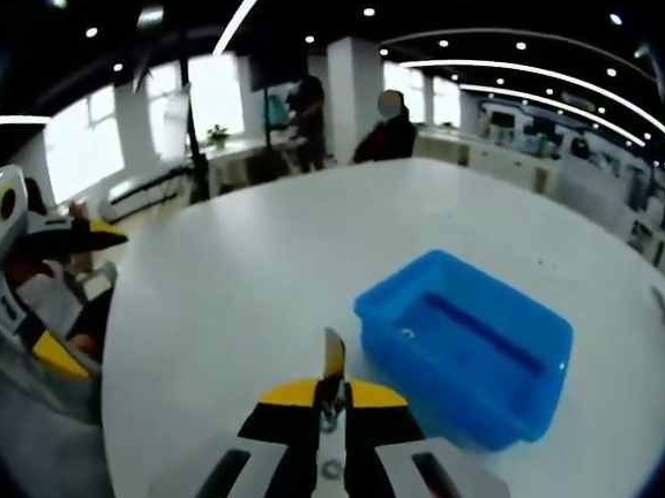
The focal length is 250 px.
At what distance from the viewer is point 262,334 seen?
0.223 m

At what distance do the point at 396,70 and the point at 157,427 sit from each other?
5528 mm

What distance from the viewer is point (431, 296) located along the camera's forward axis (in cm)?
24.8

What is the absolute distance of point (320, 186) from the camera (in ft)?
2.087

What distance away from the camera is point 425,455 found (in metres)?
0.044

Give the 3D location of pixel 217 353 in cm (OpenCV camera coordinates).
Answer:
(-11.0, 9.9, 20.1)

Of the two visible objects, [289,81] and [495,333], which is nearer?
[495,333]

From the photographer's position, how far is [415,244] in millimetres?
358

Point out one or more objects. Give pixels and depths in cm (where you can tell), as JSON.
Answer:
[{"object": "washer", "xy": [330, 467], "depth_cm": 11.5}, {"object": "tweezers", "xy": [333, 366]}, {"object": "container", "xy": [467, 342], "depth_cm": 19.5}]

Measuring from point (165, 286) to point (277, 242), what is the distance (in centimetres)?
18.8

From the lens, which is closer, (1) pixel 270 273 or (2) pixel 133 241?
(1) pixel 270 273

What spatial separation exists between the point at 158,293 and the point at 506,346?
16.81 inches

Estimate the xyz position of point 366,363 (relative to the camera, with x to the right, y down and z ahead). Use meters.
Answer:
(0.029, 0.098, 0.192)

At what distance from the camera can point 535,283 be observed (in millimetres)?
260

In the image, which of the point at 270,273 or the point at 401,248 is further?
the point at 401,248

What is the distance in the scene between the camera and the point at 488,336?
196 millimetres

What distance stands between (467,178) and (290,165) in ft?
5.894

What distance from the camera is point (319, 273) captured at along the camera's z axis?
0.307 m
